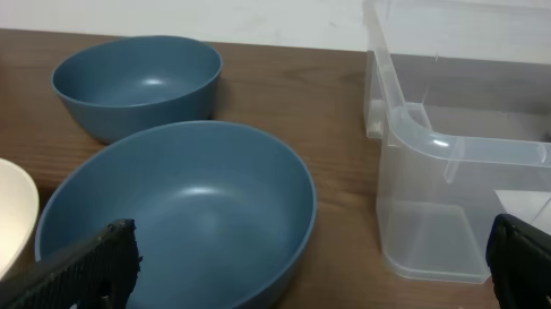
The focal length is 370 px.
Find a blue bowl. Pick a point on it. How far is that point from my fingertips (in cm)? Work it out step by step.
Where the fingertips would meet: at (302, 236), depth ~ 9.5 cm
Blue bowl: at (136, 84), depth ~ 46.1 cm
Ahead = object depth - fingertip depth = 46.1 - 9.5 = 36.6 cm
Right of the fingertips ~ -21.3 cm
Down from the fingertips ~ -6.1 cm
Distance = sqrt(ahead**2 + right**2 + down**2) = sqrt(36.6**2 + (-21.3)**2 + (-6.1)**2) = 42.8 cm
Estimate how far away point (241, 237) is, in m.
0.288
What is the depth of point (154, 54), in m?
0.462
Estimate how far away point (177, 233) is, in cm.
28.8
